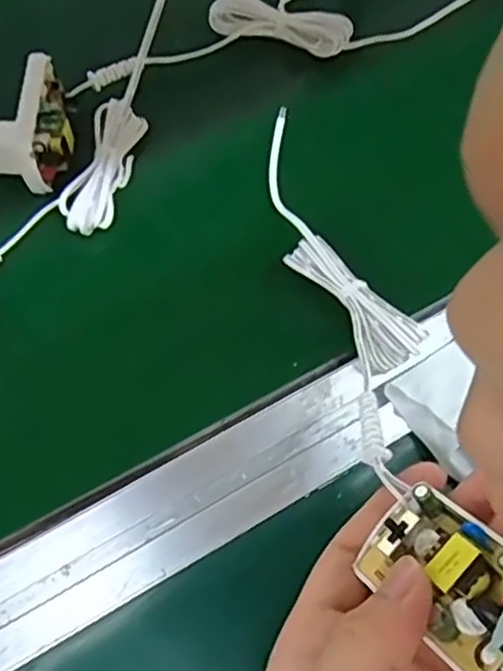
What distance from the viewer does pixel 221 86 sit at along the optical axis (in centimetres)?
38.1

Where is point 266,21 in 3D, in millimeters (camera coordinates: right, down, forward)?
(9, -177, 387)

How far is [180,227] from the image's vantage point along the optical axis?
0.340m

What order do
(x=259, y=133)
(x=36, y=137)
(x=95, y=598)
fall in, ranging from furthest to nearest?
(x=259, y=133)
(x=36, y=137)
(x=95, y=598)

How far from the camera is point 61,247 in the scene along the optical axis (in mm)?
330

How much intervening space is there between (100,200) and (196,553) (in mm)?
168

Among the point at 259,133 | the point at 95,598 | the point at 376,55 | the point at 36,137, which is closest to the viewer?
the point at 95,598

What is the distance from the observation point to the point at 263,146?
1.163 ft

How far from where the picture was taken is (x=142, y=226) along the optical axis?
33.7 centimetres

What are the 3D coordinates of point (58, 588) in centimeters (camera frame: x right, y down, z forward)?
(-7.7, 10.1, 27.2)

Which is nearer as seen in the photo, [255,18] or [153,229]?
[153,229]

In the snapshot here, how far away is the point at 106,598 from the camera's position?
0.869 feet

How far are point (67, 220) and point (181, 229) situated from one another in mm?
55

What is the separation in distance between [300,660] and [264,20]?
1.080ft

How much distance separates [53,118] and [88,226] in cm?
5.4

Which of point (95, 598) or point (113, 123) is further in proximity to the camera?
point (113, 123)

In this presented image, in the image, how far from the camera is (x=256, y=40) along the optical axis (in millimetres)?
389

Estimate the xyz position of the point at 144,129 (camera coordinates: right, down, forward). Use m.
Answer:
(-0.057, -0.109, 0.362)

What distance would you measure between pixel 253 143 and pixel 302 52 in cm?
7.7

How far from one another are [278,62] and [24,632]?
317 mm

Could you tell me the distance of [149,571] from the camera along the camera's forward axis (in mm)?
269

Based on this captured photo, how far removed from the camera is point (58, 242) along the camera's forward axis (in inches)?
12.96

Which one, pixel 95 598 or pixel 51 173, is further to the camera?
pixel 51 173
